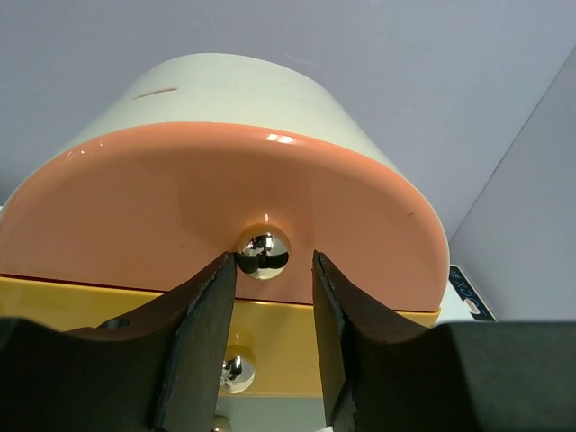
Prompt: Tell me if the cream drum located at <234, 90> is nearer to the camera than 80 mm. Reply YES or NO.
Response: NO

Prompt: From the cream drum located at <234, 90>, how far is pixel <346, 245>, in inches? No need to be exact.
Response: 4 in

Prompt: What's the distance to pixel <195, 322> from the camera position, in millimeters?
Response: 84 mm

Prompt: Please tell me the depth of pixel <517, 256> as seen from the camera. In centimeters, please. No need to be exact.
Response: 46 cm

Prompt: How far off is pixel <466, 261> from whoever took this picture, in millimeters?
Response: 550 mm

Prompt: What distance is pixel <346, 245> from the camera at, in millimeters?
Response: 156 mm

